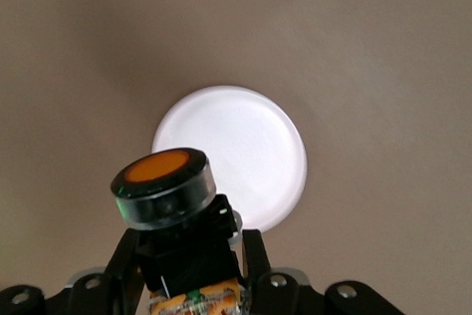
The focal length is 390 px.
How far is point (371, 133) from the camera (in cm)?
46.1
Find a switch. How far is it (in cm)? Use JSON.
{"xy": [164, 184], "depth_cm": 12.4}
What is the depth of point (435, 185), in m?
0.460
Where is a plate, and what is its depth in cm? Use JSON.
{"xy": [271, 142], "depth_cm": 47.0}
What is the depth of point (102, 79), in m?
0.487
